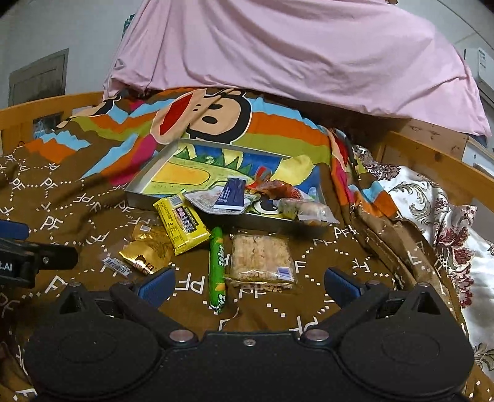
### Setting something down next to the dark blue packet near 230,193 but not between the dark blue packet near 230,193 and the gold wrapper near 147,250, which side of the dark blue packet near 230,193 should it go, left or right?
Right

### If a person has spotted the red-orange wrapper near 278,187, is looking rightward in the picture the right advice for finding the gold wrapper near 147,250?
No

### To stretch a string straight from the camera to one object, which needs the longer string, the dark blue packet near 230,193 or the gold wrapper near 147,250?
The dark blue packet

